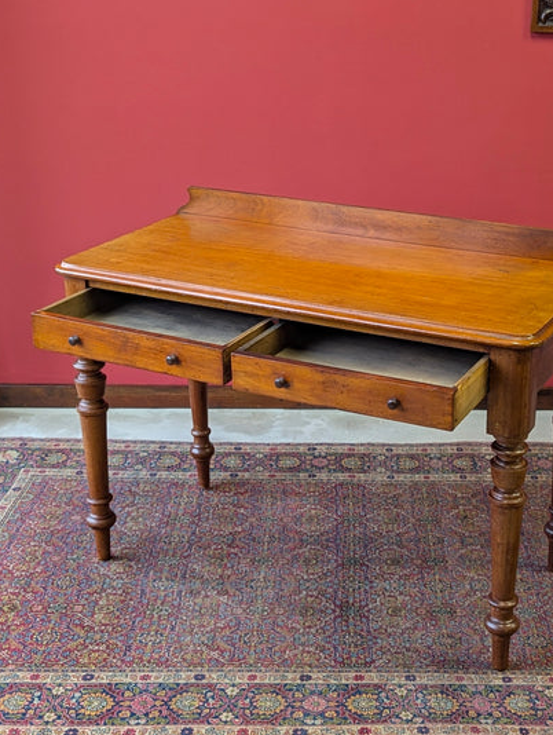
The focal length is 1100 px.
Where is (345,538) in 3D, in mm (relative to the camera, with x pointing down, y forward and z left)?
(462, 2972, -188)

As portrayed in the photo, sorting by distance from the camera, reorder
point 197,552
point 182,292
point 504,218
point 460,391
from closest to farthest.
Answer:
point 460,391 < point 182,292 < point 197,552 < point 504,218

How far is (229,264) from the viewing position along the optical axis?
2600 mm

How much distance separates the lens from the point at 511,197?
11.6 feet

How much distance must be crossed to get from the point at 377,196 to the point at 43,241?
3.71ft

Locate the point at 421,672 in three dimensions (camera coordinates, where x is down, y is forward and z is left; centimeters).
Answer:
(67, 243, -32)

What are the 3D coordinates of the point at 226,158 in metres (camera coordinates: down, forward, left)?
(-0.68, 3.60, 0.16)

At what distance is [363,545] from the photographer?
9.64 feet

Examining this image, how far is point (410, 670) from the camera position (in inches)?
95.9

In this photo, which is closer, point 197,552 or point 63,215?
point 197,552

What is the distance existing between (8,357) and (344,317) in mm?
1923

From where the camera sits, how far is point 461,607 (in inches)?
105

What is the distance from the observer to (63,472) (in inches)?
133

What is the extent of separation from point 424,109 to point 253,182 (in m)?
0.60

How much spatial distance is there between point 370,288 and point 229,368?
1.17ft

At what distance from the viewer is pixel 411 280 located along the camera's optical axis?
247 centimetres

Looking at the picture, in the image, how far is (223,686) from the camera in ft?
7.91

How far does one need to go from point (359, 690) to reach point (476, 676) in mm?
263

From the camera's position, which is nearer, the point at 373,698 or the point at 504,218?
the point at 373,698

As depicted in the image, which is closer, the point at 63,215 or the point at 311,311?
the point at 311,311

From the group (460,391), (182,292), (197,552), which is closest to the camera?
(460,391)

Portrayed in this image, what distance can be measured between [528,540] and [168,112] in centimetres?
176

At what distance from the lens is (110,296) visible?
2778mm
